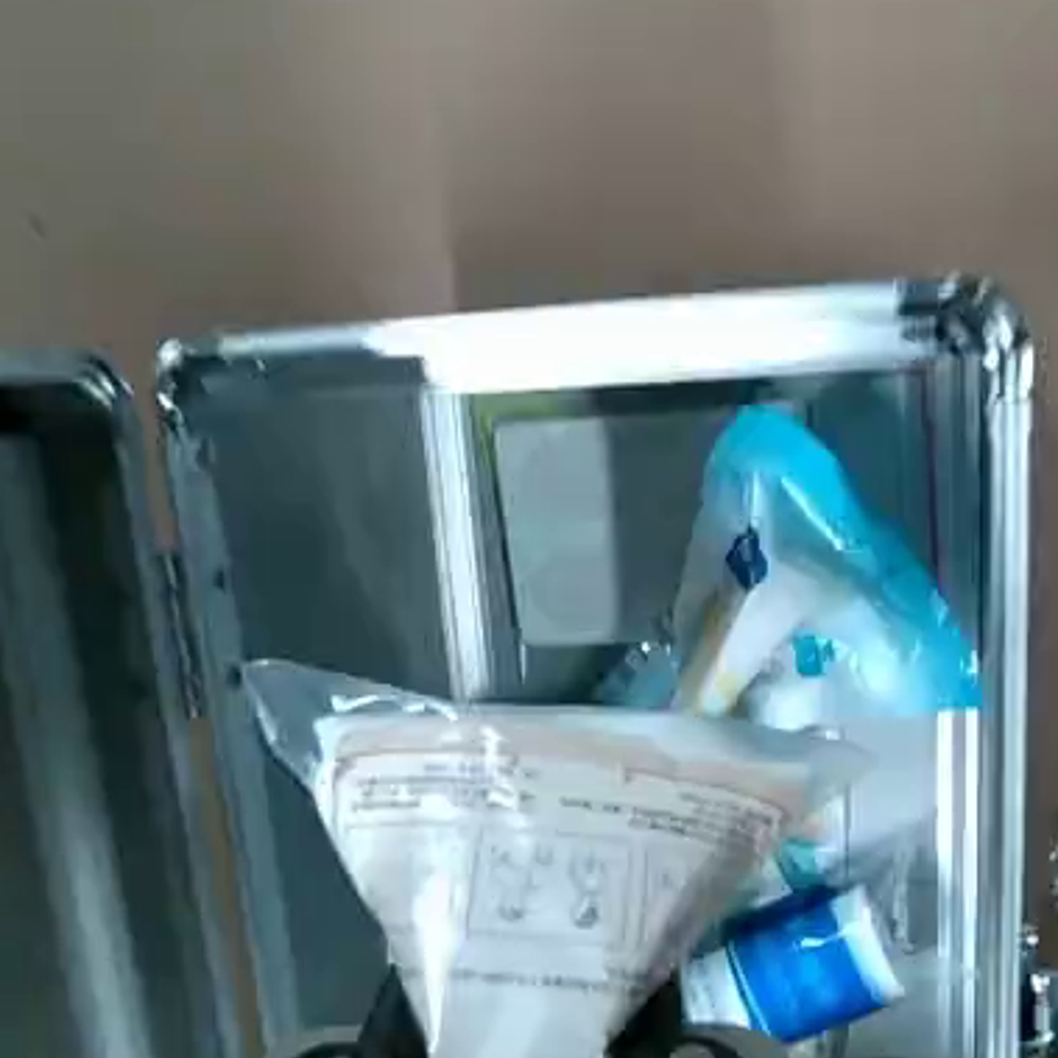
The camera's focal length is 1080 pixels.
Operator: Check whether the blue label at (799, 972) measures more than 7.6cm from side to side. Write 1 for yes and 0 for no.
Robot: 0
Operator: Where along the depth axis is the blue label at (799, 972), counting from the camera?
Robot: around 28.8cm
